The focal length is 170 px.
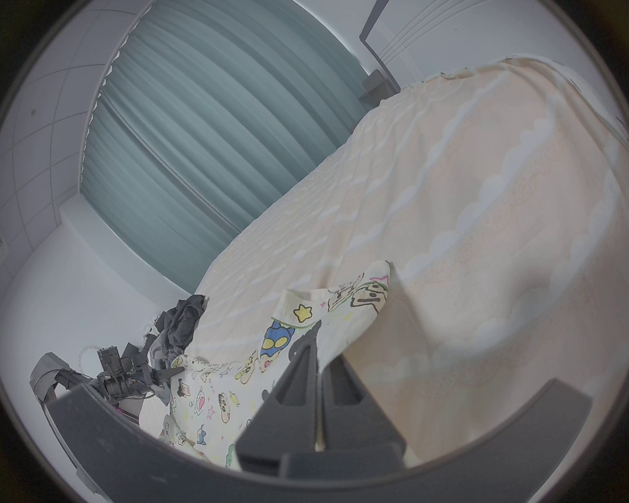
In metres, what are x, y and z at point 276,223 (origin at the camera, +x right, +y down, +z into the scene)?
(-0.152, -0.114, 0.667)

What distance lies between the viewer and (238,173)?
50.07 inches

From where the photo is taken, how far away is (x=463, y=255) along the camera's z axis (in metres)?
0.098

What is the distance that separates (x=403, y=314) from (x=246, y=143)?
147.0 centimetres

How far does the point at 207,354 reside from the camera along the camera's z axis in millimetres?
338

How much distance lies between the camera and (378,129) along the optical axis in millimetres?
294

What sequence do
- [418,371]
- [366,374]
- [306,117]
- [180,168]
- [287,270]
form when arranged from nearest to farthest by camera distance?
[418,371] < [366,374] < [287,270] < [306,117] < [180,168]

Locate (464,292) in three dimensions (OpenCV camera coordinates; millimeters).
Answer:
(100, 27, 89)

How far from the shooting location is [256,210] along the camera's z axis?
148.6cm

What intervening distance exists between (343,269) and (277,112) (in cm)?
133.8

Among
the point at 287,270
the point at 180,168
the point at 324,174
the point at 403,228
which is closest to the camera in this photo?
the point at 403,228

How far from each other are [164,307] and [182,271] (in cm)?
63.4

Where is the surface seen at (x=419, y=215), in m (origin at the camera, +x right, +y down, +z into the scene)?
(0.102, -0.034, 0.146)

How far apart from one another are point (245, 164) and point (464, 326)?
4.996 feet

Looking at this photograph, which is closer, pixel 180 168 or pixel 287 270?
pixel 287 270

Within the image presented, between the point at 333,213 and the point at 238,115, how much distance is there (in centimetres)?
129.8

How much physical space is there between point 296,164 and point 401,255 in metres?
1.323

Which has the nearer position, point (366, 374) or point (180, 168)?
point (366, 374)

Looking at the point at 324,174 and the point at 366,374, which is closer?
the point at 366,374

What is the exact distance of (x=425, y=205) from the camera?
0.468ft

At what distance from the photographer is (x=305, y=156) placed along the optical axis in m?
1.217

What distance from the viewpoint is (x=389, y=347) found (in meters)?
0.114

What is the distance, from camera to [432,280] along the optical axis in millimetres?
114
